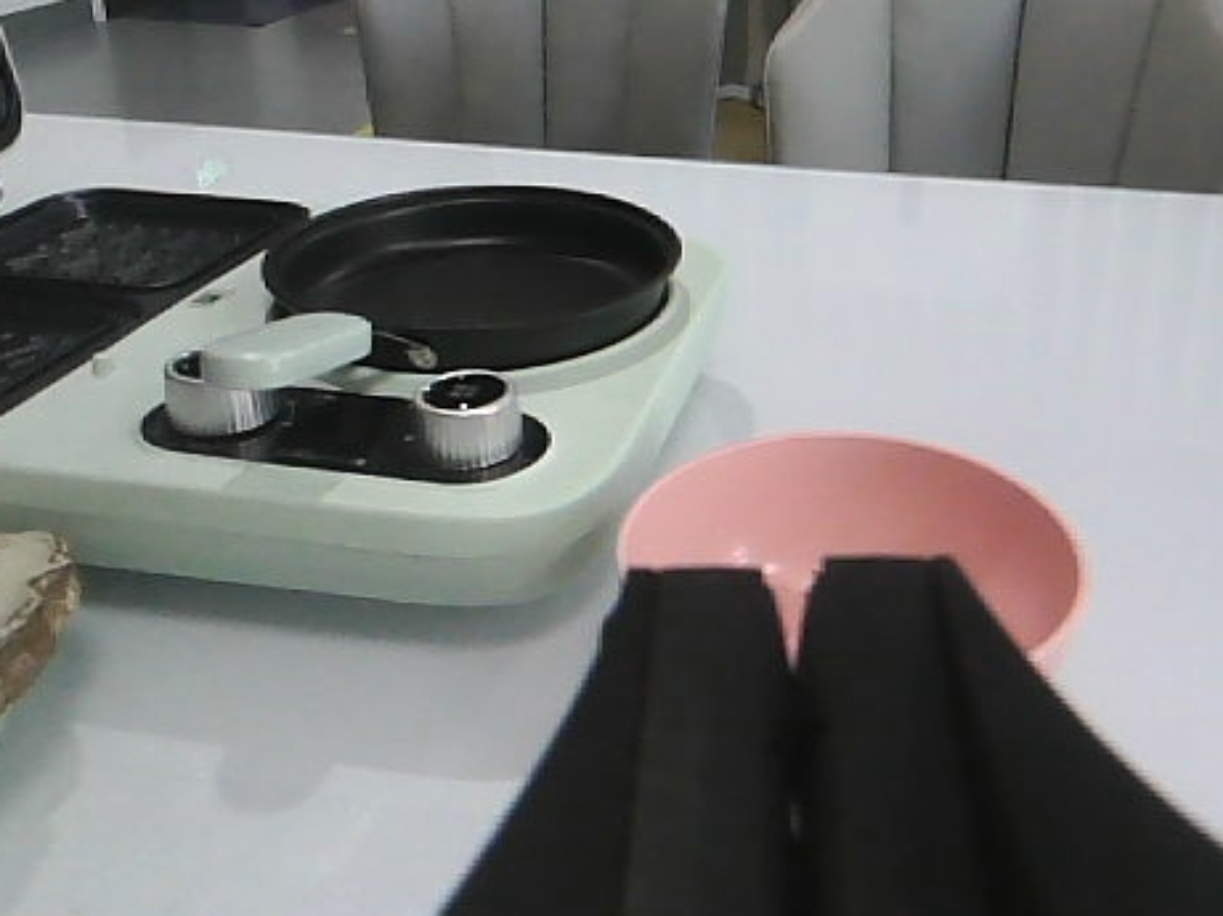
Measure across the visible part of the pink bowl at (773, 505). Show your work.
True span ≈ 13.1 cm
Opposite edges: (622, 528), (1080, 557)
Apparent span = sqrt((1080 - 622)^2 + (557 - 528)^2) = 459 px
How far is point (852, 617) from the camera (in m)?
0.106
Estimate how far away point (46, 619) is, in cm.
35.5
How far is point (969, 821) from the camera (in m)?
0.085
